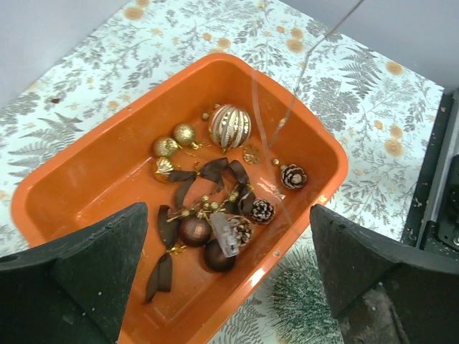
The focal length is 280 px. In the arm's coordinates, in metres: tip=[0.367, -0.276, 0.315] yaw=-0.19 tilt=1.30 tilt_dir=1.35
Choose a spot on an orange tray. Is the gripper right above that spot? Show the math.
Orange tray: pixel (101, 175)
Spot straight below the gripper: (201, 268)
Offset right in the image ≈ -0.155 m
Offset up in the image ≈ 0.122 m
Image right, in the arm's axes = (cos(yaw), sin(yaw)) = (cos(-0.19), sin(-0.19)) = (0.982, -0.189)
Image up, in the arm's axes = (-sin(yaw), cos(yaw)) = (0.189, 0.982)
Move = offset right × image right + offset up × image up = -0.155 × (0.982, -0.189) + 0.122 × (0.189, 0.982) = (-0.129, 0.149) m
Target = tip + move = (0.367, -0.276) + (-0.129, 0.149) = (0.238, -0.127) m
Length of the move = √((-0.129)² + 0.149²) = 0.197 m
Lined up (within 0.02 m)? 0.197 ≥ 0.02, so no
